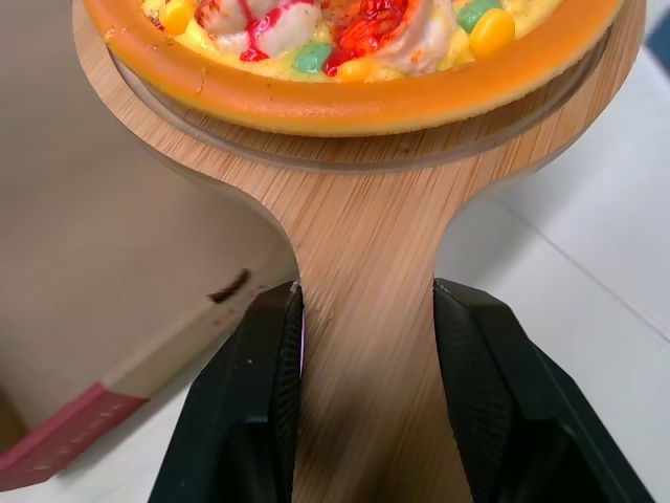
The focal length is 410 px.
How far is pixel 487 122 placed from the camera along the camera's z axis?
4.29 inches

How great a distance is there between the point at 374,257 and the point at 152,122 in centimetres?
7.8

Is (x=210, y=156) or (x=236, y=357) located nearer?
(x=236, y=357)

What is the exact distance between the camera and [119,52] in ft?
0.362

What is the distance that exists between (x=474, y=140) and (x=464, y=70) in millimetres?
20

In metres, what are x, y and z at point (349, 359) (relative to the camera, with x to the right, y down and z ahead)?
(0.003, 0.023, 0.090)

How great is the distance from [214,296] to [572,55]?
14.0 cm

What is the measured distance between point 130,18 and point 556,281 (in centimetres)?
21.4

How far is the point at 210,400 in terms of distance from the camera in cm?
6.2

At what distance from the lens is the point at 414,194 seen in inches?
4.09

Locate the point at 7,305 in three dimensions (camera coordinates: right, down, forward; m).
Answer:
(-0.160, 0.025, 0.196)

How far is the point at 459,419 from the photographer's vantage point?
7.8 cm

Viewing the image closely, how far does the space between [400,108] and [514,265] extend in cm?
15.4

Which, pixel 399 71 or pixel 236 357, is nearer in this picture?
pixel 236 357

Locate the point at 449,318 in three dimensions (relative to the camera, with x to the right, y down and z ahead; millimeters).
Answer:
(23, 13, 84)

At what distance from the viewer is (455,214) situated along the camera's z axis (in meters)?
0.104

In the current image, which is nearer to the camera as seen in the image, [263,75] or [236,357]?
[236,357]

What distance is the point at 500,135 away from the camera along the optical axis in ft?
0.358

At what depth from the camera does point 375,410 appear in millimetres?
86

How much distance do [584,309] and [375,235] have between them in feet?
0.530

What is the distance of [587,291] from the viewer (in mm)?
210
